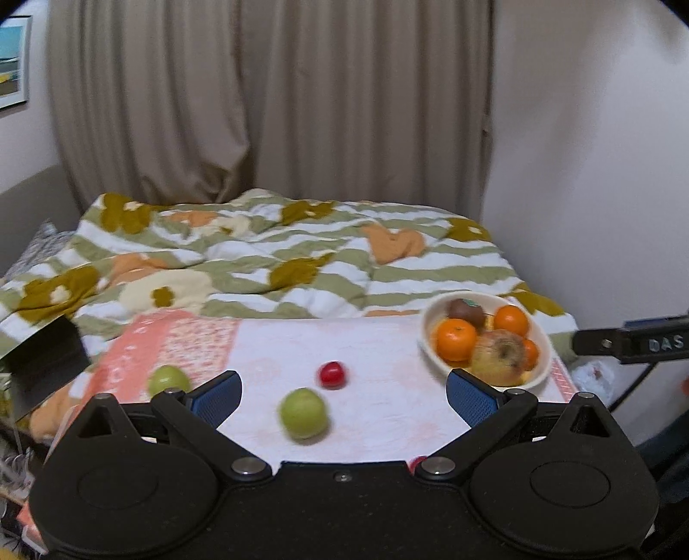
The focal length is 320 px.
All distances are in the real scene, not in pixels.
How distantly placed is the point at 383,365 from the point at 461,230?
0.914 meters

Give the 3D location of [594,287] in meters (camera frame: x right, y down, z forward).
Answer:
(0.730, -0.038, 0.733)

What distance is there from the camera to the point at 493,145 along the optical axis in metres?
1.219

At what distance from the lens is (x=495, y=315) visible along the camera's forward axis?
433 mm

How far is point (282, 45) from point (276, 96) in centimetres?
24.2

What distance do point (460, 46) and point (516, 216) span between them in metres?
0.824

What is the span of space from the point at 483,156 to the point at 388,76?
559mm

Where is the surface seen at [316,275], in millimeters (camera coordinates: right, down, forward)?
(-71, -63, 825)

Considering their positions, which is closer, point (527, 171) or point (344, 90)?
point (527, 171)

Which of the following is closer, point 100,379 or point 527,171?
point 100,379

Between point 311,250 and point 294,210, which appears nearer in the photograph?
point 311,250

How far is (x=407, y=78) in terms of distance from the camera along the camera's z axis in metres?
1.153

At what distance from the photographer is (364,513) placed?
49mm

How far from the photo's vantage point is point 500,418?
8.0 centimetres

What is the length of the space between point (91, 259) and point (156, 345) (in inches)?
31.76

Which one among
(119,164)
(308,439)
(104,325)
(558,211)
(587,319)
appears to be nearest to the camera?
(308,439)

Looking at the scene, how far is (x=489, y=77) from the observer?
1086mm

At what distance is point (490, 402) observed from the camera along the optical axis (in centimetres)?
10.1

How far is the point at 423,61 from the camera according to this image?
111.1cm

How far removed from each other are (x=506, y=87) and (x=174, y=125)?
1.434 meters

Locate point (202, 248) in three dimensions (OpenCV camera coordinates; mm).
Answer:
(-473, -172, 990)

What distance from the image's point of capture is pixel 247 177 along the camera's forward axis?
4.570ft

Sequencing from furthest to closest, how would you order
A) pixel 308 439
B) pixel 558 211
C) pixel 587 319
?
pixel 558 211, pixel 587 319, pixel 308 439
